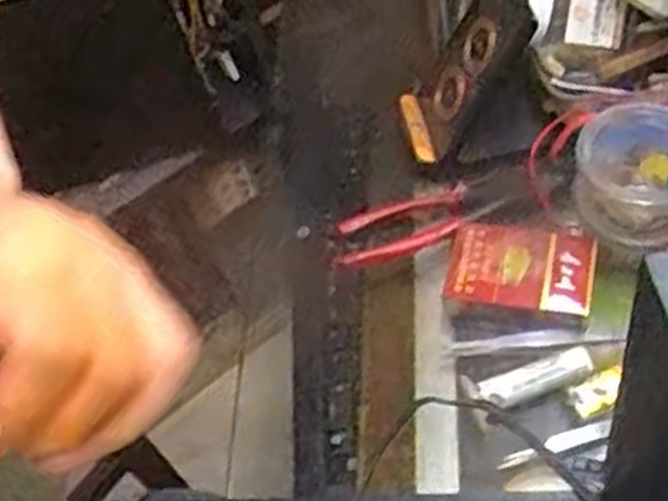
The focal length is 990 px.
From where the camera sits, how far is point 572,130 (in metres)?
0.630

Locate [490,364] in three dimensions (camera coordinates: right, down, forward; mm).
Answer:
(94, 68, 589)

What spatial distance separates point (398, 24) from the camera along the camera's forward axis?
3.365 ft

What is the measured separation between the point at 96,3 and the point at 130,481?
22.21 inches

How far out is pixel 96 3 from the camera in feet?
3.943

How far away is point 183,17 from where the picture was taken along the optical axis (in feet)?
3.856

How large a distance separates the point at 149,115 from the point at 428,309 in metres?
0.761

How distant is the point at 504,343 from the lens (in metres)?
0.582

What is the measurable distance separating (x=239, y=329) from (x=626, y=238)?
0.881 metres

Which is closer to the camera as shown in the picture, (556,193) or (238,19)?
(556,193)

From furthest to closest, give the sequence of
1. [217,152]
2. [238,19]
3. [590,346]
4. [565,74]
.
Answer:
[217,152] > [238,19] > [565,74] > [590,346]

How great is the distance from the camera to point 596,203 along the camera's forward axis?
57.4 centimetres

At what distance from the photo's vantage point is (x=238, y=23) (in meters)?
1.156

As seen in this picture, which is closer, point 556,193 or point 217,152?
point 556,193

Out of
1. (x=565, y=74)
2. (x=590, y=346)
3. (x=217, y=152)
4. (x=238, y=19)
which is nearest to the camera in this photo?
(x=590, y=346)

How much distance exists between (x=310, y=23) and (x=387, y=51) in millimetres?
98

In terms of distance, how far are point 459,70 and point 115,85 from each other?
724mm

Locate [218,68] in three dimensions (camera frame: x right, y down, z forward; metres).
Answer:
(-0.136, -0.219, 1.211)

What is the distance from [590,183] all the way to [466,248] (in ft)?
0.306

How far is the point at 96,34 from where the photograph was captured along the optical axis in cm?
123.8

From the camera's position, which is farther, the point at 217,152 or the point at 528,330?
the point at 217,152

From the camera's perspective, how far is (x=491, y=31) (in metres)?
0.609

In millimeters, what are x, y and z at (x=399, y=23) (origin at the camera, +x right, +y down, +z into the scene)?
(69, -237, 1023)
